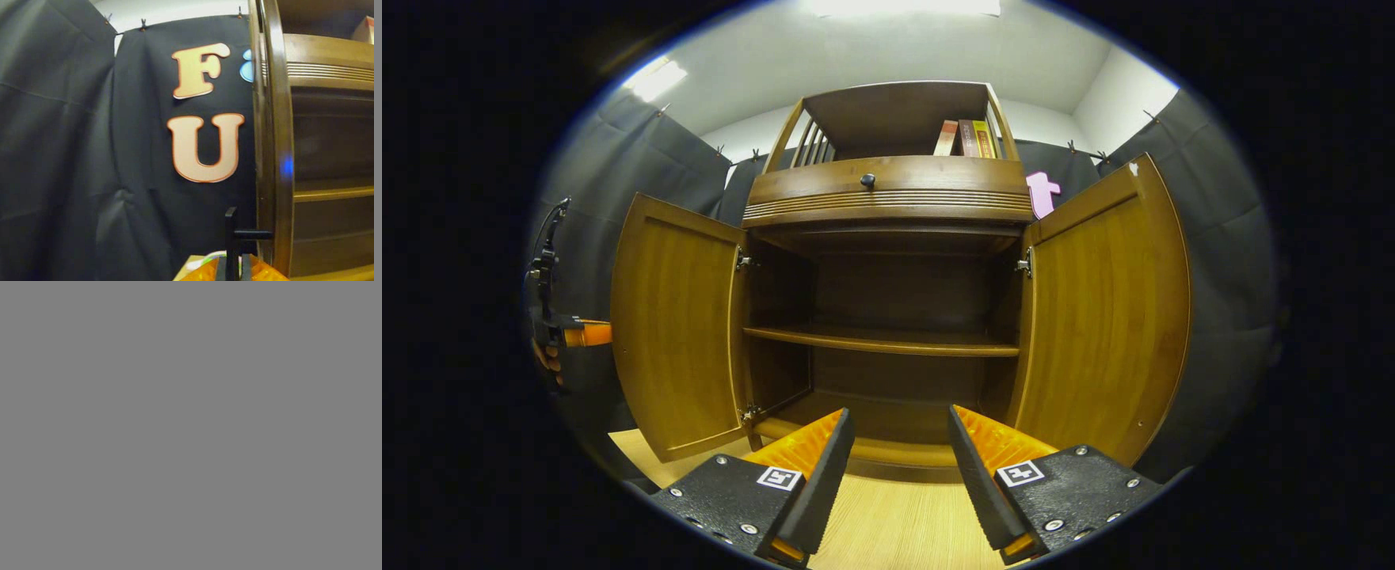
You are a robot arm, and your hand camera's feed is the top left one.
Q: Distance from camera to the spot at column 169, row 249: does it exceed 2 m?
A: no
